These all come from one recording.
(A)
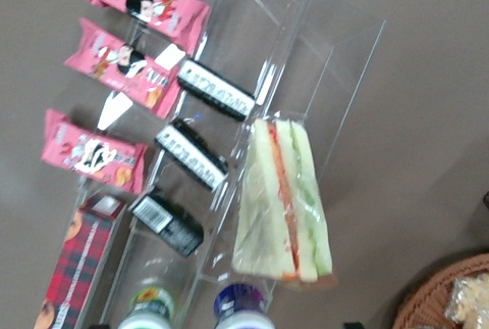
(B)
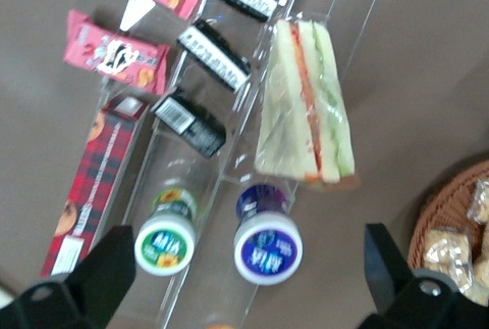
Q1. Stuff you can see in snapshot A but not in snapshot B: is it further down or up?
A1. up

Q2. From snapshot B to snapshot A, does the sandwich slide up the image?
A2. no

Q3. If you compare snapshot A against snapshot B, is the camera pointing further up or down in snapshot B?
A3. down

